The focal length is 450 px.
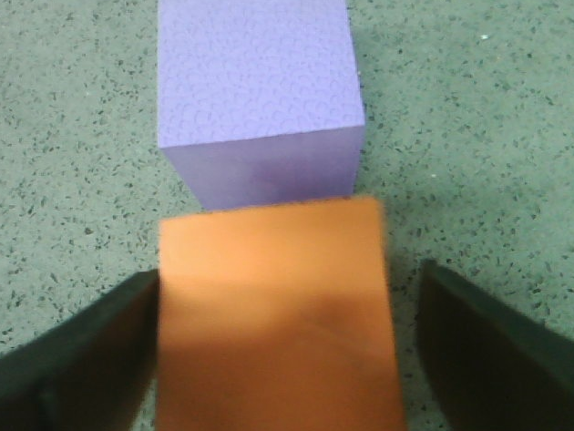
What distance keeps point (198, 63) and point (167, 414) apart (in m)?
0.097

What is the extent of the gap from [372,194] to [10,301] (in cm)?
14.9

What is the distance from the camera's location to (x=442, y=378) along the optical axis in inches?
3.98

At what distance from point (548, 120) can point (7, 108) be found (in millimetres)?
239

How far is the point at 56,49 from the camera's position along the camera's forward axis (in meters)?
0.216

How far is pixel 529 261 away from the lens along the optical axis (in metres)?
0.168

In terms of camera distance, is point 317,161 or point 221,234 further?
point 317,161

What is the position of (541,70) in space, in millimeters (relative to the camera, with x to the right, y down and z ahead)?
(110, -63, 193)

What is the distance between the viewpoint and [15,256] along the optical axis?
184 mm

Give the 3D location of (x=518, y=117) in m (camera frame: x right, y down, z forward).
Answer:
(0.097, -0.041, 0.186)

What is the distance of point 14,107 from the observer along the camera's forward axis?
0.207 metres

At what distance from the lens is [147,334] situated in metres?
0.103

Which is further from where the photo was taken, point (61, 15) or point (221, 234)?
point (61, 15)

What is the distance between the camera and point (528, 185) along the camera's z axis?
0.177 metres

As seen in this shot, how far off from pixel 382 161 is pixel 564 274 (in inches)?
3.07

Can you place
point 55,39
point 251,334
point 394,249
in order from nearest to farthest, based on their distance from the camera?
point 251,334, point 394,249, point 55,39

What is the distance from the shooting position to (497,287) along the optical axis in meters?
0.166

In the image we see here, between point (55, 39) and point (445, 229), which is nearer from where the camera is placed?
point (445, 229)

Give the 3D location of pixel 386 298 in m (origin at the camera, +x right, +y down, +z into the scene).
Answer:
(0.024, 0.020, 0.109)

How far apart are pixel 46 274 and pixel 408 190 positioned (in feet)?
0.488

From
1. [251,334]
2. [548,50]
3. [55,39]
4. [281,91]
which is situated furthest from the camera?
[55,39]

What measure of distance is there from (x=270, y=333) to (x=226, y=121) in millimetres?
61

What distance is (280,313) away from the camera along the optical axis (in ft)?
0.356
